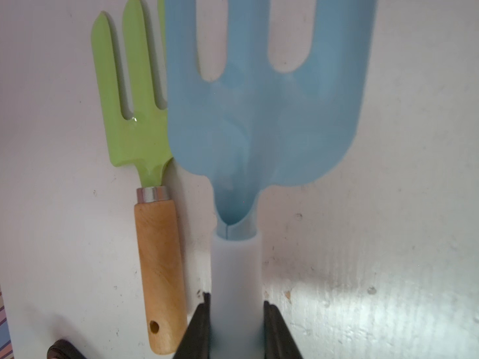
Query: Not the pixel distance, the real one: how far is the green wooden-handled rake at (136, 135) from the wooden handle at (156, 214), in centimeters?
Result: approx 4.9 cm
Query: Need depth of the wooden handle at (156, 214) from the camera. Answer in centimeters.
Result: 12.1 cm or so.
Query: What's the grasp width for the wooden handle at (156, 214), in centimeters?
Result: Around 2.2 cm across.
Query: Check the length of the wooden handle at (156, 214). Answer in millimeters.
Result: About 79 mm, I think.
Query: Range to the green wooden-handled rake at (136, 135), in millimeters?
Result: 134 mm from the camera.
